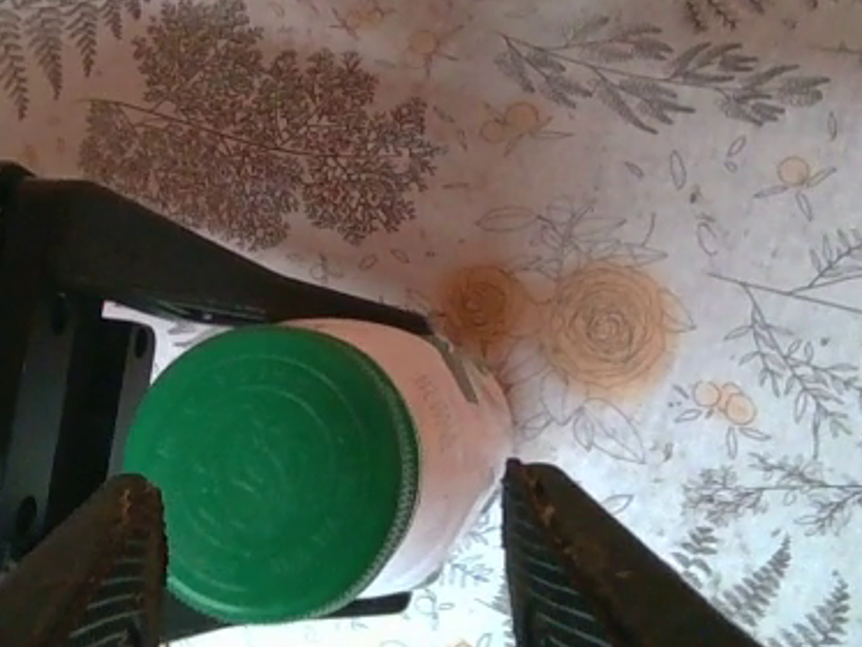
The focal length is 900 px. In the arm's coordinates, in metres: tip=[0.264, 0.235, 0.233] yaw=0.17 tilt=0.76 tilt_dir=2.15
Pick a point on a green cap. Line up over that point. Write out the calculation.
Green cap: at (271, 470)
Going straight down, the gripper lands at: (389, 494)
Gap right in the image ~ -0.015 m
Gap up in the image ~ 0.004 m
Image right, in the arm's axes = (cos(yaw), sin(yaw)) = (cos(0.17), sin(0.17)) = (0.986, 0.169)
Image up, in the arm's axes = (-sin(yaw), cos(yaw)) = (-0.169, 0.986)
Move = gap right * image right + gap up * image up = -0.015 * (0.986, 0.169) + 0.004 * (-0.169, 0.986) = (-0.015, 0.001) m
Goal = tip + move = (0.264, 0.235) + (-0.015, 0.001) = (0.249, 0.236) m
Distance to move = sqrt((-0.015)**2 + 0.001**2) = 0.015 m
Lined up to begin with (within 0.02 m)? 0.015 < 0.02, so yes
